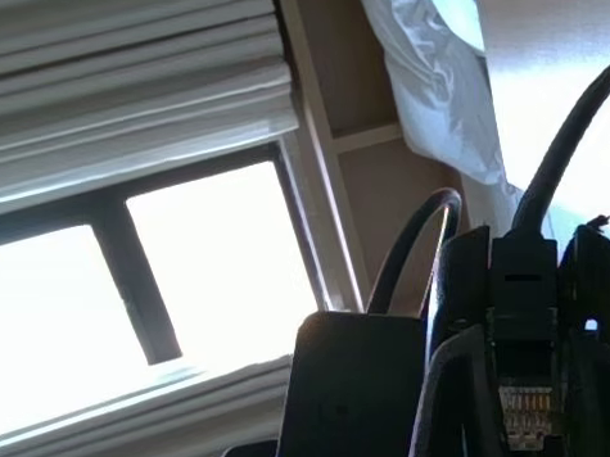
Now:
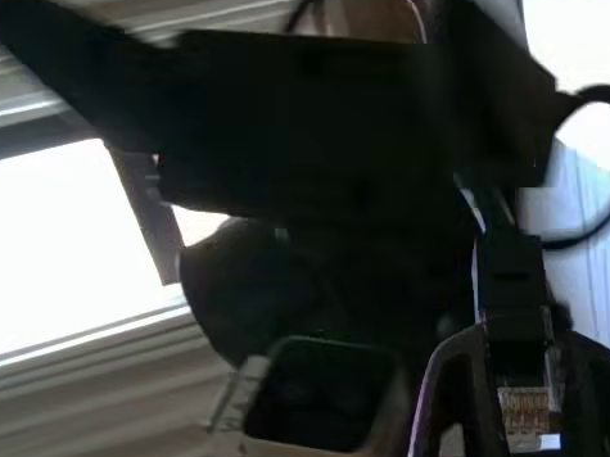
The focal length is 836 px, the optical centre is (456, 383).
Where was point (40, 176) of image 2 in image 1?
[29, 262]
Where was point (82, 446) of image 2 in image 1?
out of view
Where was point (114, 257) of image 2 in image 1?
[102, 339]
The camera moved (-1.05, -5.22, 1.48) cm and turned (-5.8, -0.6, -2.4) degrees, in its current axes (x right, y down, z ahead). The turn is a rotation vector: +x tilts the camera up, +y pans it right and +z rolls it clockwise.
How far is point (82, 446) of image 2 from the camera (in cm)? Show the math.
In image 1: out of view, so can't triangulate
Depth by eye ≈ 245.2 cm
